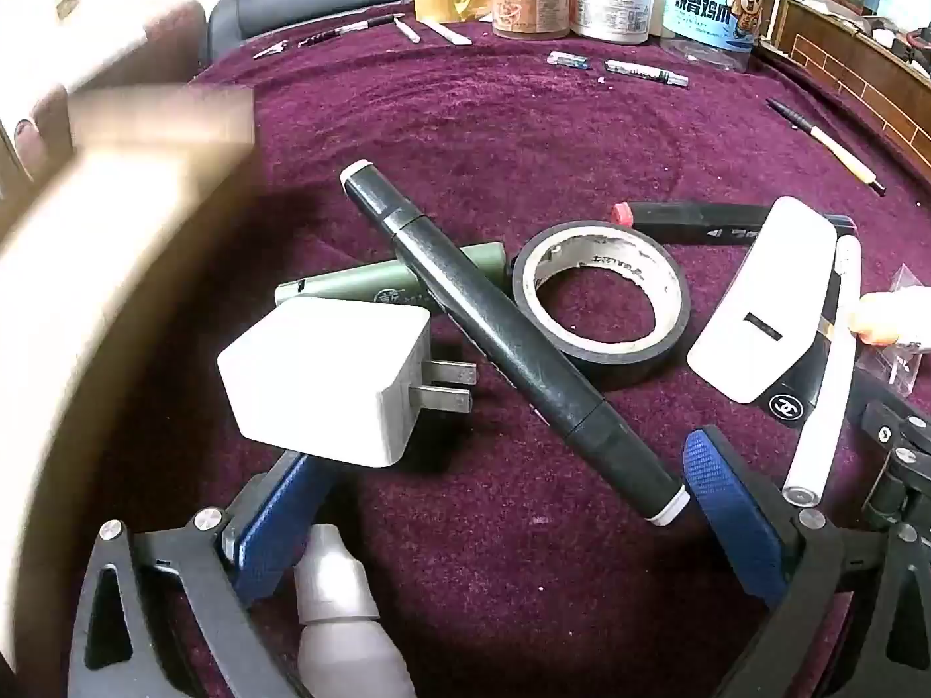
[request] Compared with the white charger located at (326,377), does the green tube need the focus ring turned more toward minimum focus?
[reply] No
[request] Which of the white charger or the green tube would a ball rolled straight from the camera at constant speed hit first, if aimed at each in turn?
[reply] The white charger
